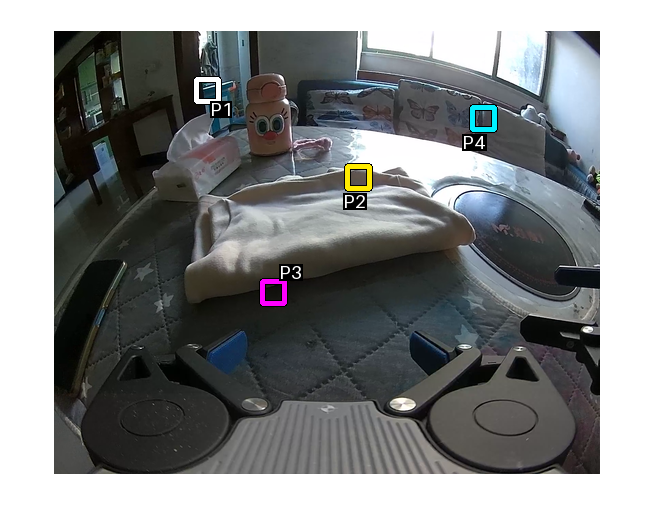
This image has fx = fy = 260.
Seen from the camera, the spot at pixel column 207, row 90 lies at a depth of 2211 millimetres.
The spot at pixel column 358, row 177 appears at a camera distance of 302 millimetres.
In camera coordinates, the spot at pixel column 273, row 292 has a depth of 207 millimetres.
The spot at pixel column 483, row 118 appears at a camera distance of 1340 millimetres.
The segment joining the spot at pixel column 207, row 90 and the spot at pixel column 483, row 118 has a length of 2933 millimetres.
